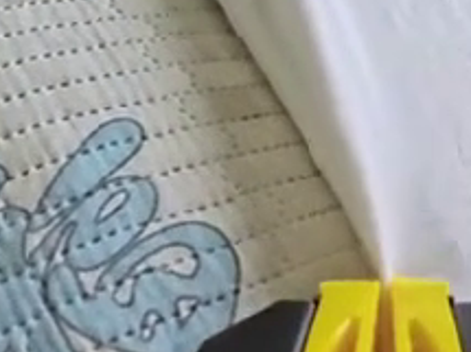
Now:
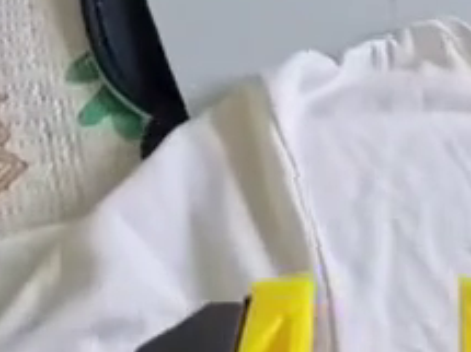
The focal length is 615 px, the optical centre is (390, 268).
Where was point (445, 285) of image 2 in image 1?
out of view
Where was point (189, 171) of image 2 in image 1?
out of view
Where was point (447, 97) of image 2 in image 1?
out of view
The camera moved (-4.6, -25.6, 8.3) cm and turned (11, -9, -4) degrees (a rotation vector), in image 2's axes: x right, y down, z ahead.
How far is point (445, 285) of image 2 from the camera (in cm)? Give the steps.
Same point in image 1: out of view, so can't triangulate
Depth by eye ≈ 27.7 cm
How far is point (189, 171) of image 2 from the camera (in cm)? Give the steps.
Same point in image 1: out of view, so can't triangulate
Depth by eye ≈ 25.3 cm
